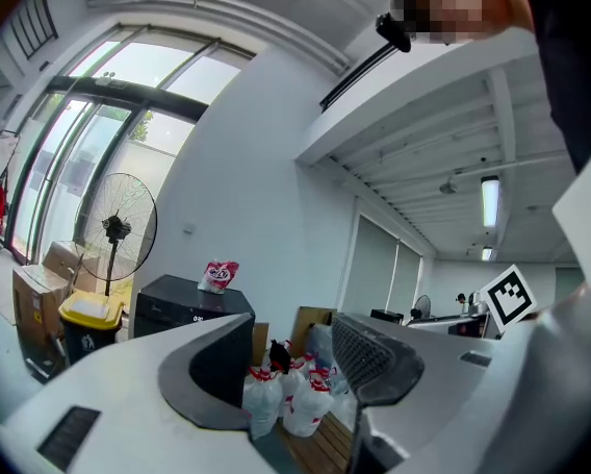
Operator: Find the depth of the spot at pixel [399, 128]. Roughly is fine. Use a full sentence.
Robot: From the lens, the spot at pixel [399, 128] is about 4 ft away.
Operator: hey which is further back, the spot at pixel [186, 227] or the dark box at [180, 307]
Use a full sentence.
Robot: Comparing how far the spot at pixel [186, 227] and the dark box at [180, 307] are from the camera, the farther is the spot at pixel [186, 227].
Operator: Is distance camera to the spot at pixel [205, 230] smaller than 3 ft? Return a boolean.
Robot: false
Operator: The spot at pixel [189, 136] — depth? Roughly is fine. Use a full sentence.
Robot: The spot at pixel [189, 136] is at a depth of 4 ft.
Operator: I'd like to know the distance between the spot at pixel [371, 232] and the dark box at [180, 307]. Roughly is fine. Use a full sentence.
Robot: The distance separating the spot at pixel [371, 232] and the dark box at [180, 307] is roughly 10 ft.
Operator: Of the two, the spot at pixel [371, 232] and the spot at pixel [301, 340], which one is farther back? Use a full sentence.
Robot: Ranking the spot at pixel [371, 232] and the spot at pixel [301, 340] by depth, the farther comes out as the spot at pixel [371, 232].
Operator: How far back from the lens is the spot at pixel [162, 176]? Roughly is fine. Use a full sentence.
Robot: The depth of the spot at pixel [162, 176] is 4 ft.
Operator: Quick check: how far is the spot at pixel [205, 230] from the spot at pixel [162, 176]? Roughly is fine. Use a full sentence.
Robot: The vector from the spot at pixel [205, 230] to the spot at pixel [162, 176] has a length of 3 ft.
